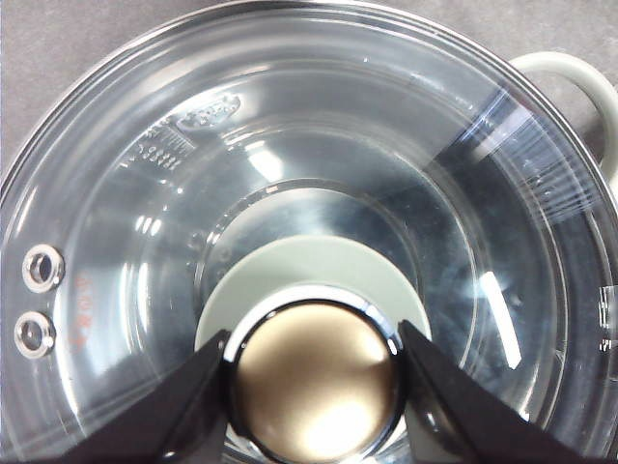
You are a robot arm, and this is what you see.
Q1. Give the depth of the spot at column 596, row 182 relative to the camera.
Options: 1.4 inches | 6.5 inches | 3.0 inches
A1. 6.5 inches

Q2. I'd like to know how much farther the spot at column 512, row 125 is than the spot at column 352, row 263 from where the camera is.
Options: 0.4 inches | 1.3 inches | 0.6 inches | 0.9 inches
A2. 1.3 inches

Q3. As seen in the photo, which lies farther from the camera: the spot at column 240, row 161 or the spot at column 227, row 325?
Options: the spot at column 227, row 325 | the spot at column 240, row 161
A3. the spot at column 240, row 161

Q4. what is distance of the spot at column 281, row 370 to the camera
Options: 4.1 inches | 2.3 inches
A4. 4.1 inches

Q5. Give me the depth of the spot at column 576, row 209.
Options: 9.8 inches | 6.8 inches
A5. 6.8 inches

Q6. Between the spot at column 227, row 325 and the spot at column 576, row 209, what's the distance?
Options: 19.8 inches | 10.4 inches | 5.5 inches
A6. 5.5 inches

